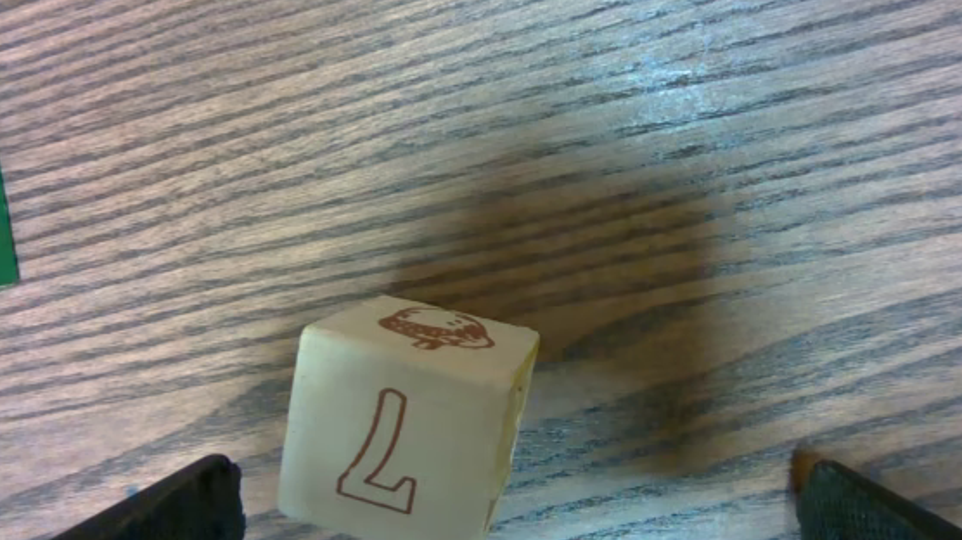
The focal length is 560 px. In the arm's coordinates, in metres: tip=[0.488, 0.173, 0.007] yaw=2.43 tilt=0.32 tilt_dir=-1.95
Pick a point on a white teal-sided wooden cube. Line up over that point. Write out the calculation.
White teal-sided wooden cube: pixel (412, 371)
Going straight down, the gripper lands at: (539, 460)
Error right in the picture: about -0.014 m
Error up in the picture: about 0.025 m
Picture right, in the arm's axes = (cos(yaw), sin(yaw)) = (cos(2.43), sin(2.43)) = (-0.757, 0.653)
Picture up, in the arm's axes = (-sin(yaw), cos(yaw)) = (-0.653, -0.757)
Move = error right * picture right + error up * picture up = -0.014 * (-0.757, 0.653) + 0.025 * (-0.653, -0.757) = (-0.006, -0.028) m
Target = tip + move = (0.488, 0.173) + (-0.006, -0.028) = (0.482, 0.145) m
Length of the move = sqrt((-0.006)^2 + (-0.028)^2) = 0.029 m
Lined up already (within 0.02 m)? 0.029 >= 0.02, so no
